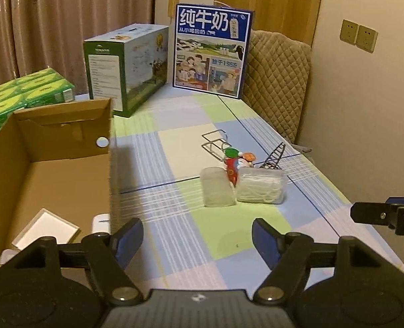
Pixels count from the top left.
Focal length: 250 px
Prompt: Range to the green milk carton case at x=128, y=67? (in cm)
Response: 54.8 centimeters.

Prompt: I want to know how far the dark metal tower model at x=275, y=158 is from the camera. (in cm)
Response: 54.1 centimeters.

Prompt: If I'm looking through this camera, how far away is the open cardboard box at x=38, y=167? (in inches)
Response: 17.5 inches.

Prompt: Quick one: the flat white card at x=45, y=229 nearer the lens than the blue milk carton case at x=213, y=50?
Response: Yes.

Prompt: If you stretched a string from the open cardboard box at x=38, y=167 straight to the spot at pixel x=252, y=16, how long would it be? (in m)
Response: 0.653 meters.

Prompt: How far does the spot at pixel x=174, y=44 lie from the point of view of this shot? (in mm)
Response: 700 millimeters.

